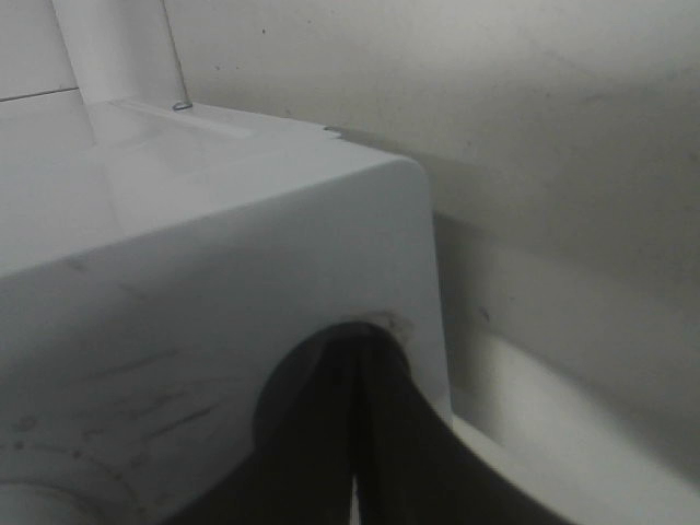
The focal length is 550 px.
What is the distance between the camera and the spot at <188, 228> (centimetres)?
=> 8.6 centimetres.
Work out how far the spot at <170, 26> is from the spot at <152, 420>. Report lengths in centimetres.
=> 28.2 centimetres.
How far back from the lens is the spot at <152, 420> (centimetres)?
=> 8.9 centimetres.
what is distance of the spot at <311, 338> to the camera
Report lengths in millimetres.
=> 101 millimetres.
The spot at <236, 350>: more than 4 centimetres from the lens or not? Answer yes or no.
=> Yes.
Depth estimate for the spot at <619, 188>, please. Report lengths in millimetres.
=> 92 millimetres.
